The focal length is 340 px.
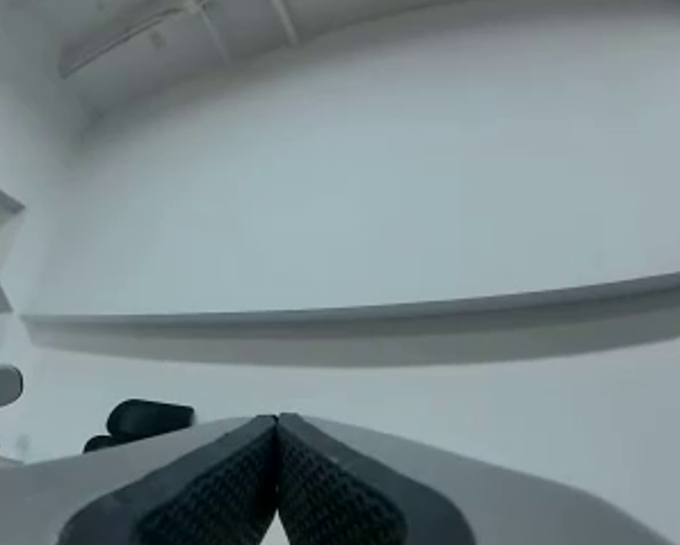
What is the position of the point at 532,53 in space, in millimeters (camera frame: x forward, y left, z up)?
(1301, -896, 943)

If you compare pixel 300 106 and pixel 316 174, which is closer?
pixel 316 174

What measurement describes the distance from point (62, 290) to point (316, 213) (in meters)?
1.427

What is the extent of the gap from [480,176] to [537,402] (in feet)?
2.392

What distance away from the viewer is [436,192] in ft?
3.757

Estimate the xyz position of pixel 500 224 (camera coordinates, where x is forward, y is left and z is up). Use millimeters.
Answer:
(1043, -503, 142)

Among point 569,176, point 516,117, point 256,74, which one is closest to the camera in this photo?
point 569,176

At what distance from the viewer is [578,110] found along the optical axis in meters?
1.129

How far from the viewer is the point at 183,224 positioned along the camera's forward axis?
140.2 cm

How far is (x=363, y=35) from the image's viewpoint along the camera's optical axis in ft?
5.460

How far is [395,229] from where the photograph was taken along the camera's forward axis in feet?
3.708

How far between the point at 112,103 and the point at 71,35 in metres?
0.635

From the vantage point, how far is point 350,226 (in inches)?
46.34

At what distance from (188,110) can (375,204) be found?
1424 millimetres

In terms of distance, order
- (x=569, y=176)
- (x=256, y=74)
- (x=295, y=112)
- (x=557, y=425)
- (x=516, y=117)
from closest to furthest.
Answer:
(x=557, y=425) < (x=569, y=176) < (x=516, y=117) < (x=295, y=112) < (x=256, y=74)

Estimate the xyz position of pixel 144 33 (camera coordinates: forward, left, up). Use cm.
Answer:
(165.0, 119.1, 152.8)

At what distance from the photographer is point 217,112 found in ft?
5.592

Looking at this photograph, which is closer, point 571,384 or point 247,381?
point 571,384

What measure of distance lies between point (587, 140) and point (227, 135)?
1.564 metres

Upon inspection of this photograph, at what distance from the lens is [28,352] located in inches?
60.76

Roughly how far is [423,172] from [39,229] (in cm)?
227.9

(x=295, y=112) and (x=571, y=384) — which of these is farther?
(x=295, y=112)

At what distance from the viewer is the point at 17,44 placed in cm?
142.5
